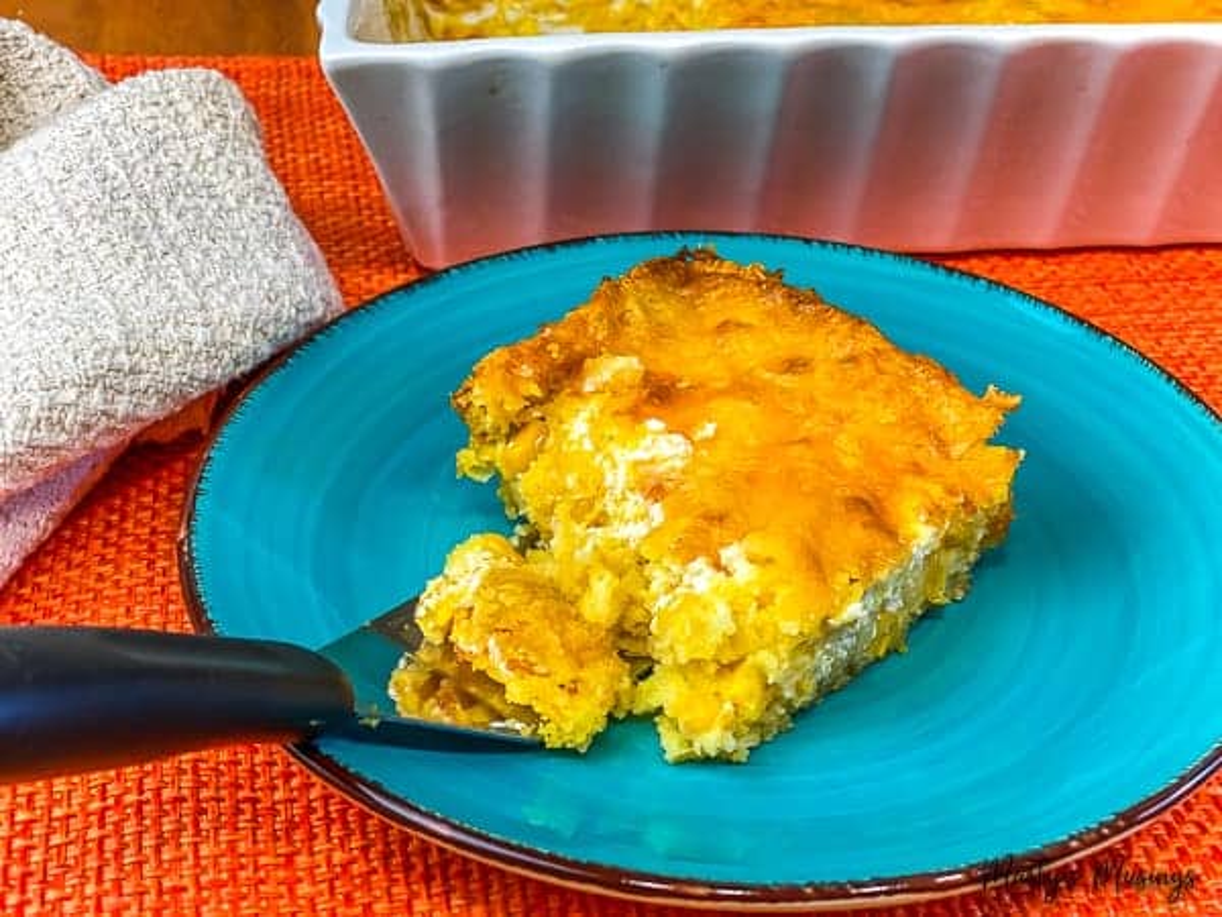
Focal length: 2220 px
### Checking: how far is the dark rim of plate from my camera right now, in inches?
Approximately 16.2in.

### What size is the dark rim of plate along its longest edge, in inches?
Approximately 7.7in.

